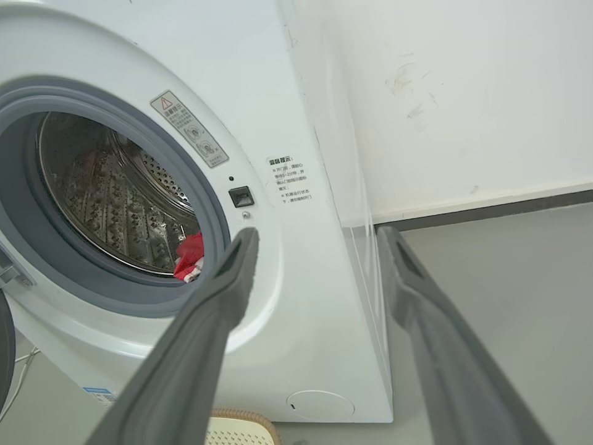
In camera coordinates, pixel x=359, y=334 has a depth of 0.392 m.
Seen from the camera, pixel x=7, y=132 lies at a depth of 0.361 m.
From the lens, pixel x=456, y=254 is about 0.813 m away.
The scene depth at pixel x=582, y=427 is 0.424 m.
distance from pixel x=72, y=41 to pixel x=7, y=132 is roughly 0.177 m
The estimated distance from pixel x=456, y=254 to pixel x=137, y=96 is 0.815 m.
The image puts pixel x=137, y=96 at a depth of 0.290 m.
